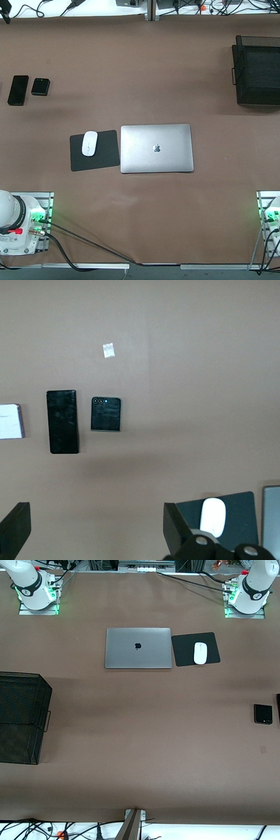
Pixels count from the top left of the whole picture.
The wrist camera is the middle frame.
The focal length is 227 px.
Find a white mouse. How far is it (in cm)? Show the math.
Pixel: (213, 515)
Edges: (200, 516), (225, 518)
Span in the image = √((225 − 200)² + (518 − 516)²) = 25 px
Actual span ≈ 6.3 cm
Distance = focal length × actual span / span in the image = 227 × 6.3 / 25 = 57.2 cm
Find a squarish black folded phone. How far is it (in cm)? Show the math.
Pixel: (105, 413)
Edges: (105, 431), (106, 397)
Span in the image = √((106 − 105)² + (431 − 397)²) = 34 px
Actual span ≈ 8.3 cm
Distance = focal length × actual span / span in the image = 227 × 8.3 / 34 = 55.4 cm
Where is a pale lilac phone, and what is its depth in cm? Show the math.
Pixel: (4, 422)
Edges: (3, 404), (8, 439)
Span in the image = √((8 − 3)² + (439 − 404)²) = 35 px
Actual span ≈ 8.6 cm
Distance = focal length × actual span / span in the image = 227 × 8.6 / 35 = 55.8 cm
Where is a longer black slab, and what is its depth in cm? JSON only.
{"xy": [63, 422], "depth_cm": 55.3}
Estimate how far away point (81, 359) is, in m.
0.53
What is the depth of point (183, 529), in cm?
11.5
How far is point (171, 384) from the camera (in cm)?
53.7
